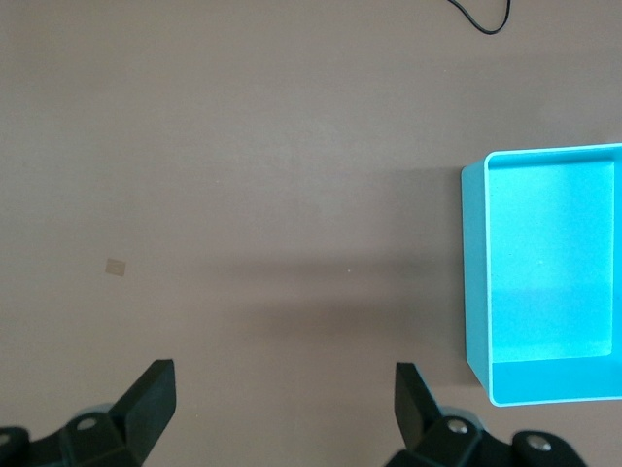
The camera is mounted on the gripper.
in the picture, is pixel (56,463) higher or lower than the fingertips lower
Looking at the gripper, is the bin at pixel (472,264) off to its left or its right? right
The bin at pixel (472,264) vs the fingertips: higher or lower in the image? higher
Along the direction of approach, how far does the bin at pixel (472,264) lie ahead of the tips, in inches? 13.7
